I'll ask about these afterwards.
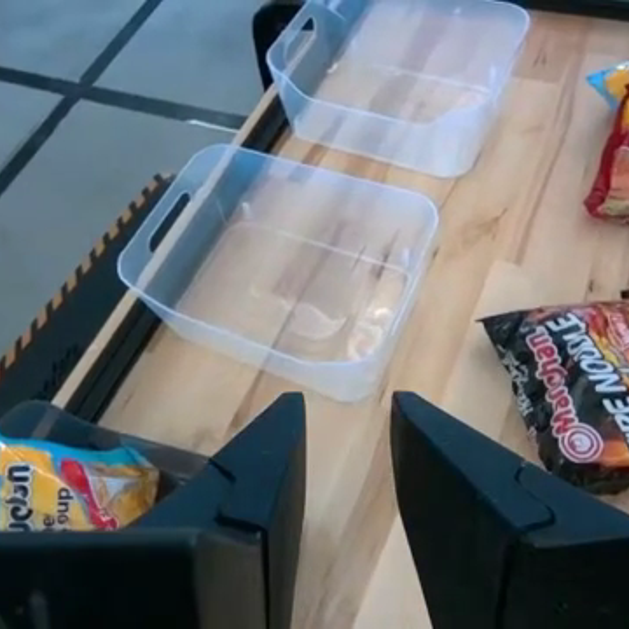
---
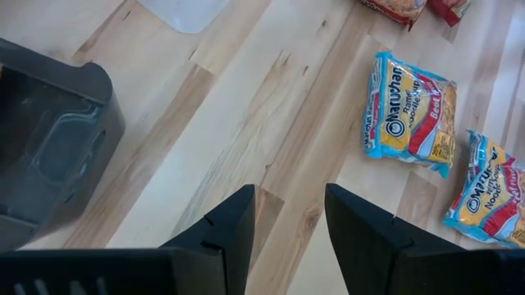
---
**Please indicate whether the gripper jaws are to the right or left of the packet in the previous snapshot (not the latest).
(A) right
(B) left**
(B)

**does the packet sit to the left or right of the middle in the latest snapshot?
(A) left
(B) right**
(B)

